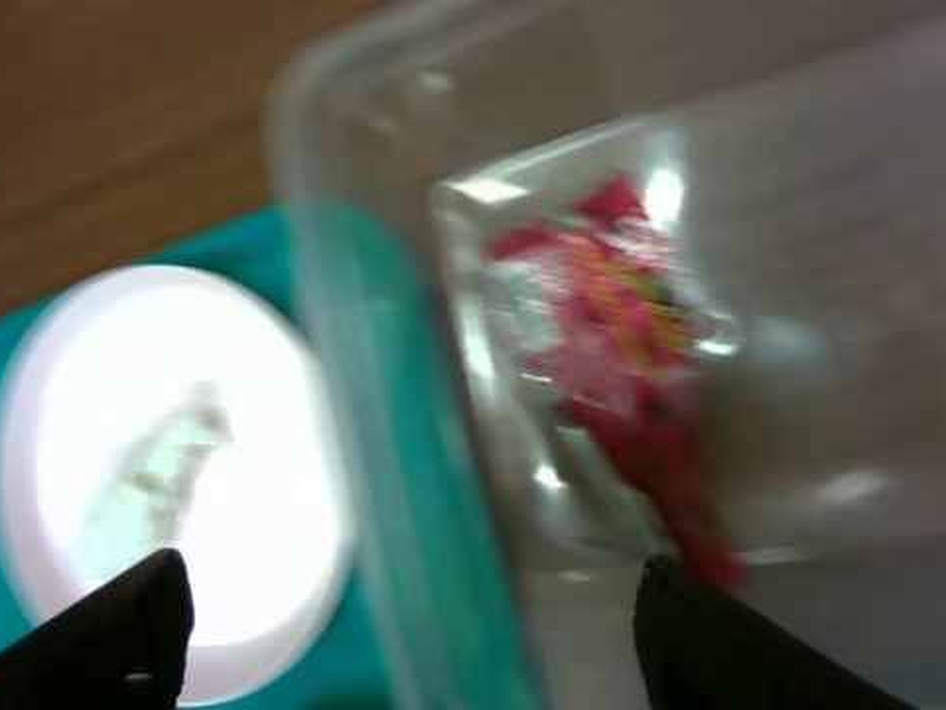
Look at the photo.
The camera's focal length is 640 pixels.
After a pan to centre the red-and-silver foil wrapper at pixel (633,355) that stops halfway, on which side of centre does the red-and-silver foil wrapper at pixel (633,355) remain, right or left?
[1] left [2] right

2

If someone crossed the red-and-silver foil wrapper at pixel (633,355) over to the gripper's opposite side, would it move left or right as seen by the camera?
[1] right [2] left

2

